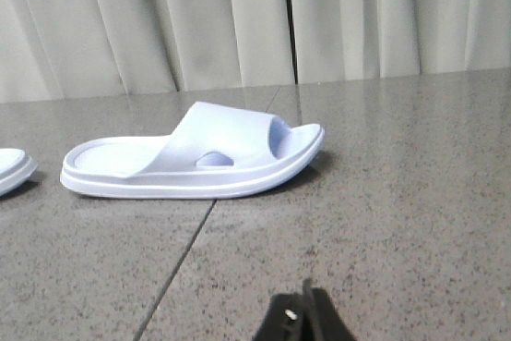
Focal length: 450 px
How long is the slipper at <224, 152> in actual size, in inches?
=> 9.1 inches
